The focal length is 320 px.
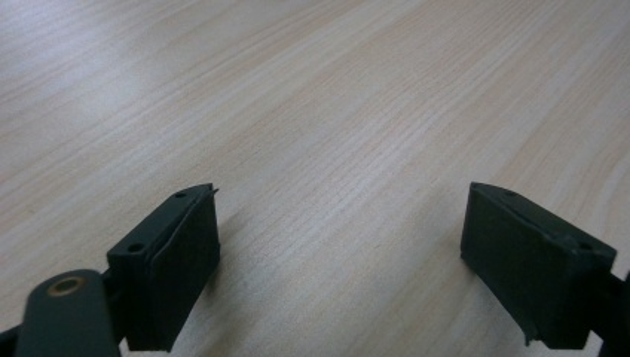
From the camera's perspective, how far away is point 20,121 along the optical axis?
0.13 m

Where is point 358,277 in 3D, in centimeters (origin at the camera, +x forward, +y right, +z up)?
(10.1, 1.4, -3.1)

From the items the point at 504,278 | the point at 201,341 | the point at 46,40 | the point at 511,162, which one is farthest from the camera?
the point at 46,40

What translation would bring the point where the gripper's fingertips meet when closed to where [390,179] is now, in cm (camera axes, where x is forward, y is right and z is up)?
(0.5, 1.8, 0.7)

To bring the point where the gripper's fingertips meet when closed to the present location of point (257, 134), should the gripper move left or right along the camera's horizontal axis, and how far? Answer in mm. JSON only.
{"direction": "left", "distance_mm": 32}

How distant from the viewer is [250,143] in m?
0.13

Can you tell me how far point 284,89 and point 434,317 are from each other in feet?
0.34

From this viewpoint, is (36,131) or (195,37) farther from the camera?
(195,37)

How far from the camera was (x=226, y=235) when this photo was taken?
0.11 metres

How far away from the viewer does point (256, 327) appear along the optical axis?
94mm

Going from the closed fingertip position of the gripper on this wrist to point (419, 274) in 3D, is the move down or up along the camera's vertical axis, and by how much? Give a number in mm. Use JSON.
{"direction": "down", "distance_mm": 23}

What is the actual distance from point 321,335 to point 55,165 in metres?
0.11

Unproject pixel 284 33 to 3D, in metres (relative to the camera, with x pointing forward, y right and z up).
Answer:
(0.157, -0.015, 0.071)

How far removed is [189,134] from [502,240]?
112 mm

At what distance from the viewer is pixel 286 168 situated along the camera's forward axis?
0.394 feet

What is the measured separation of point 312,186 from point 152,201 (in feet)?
0.19

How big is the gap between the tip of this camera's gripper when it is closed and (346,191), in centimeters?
0.4

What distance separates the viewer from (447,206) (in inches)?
4.48

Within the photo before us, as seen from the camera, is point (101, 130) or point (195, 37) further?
point (195, 37)

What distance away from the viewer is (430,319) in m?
0.10

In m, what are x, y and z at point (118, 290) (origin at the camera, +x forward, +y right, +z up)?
(0.061, -0.037, -0.021)

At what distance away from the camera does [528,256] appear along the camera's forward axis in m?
0.06

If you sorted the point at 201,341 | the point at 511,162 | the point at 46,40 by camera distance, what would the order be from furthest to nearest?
the point at 46,40 > the point at 511,162 > the point at 201,341

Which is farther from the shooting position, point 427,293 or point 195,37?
point 195,37

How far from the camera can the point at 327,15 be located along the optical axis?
164 mm

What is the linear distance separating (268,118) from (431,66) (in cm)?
7.9

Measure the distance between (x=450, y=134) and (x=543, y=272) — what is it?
0.08m
